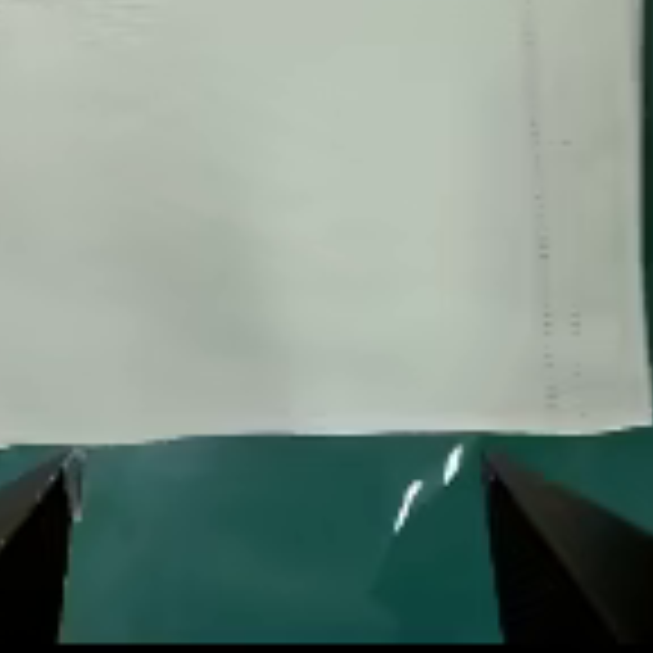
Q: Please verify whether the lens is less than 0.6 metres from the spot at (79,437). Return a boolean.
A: True
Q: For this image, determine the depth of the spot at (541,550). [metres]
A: It's roughly 0.152 metres from the lens.
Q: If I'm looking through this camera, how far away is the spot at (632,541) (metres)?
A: 0.139 metres.
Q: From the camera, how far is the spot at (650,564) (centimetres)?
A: About 13.1 centimetres from the camera.
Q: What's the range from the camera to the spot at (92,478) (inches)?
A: Somewhere near 10.8 inches.
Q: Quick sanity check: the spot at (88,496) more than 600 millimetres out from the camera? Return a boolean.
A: False
